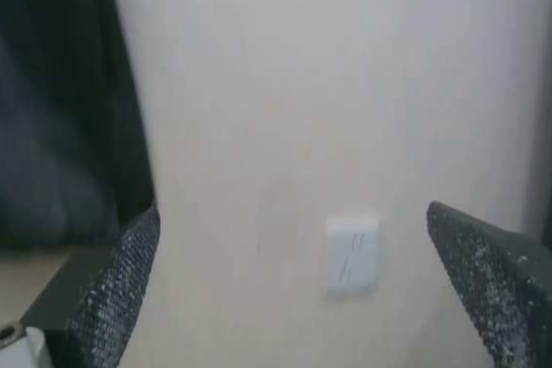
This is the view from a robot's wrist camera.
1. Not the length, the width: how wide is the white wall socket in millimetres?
Around 89 millimeters
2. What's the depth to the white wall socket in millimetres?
Around 508 millimeters
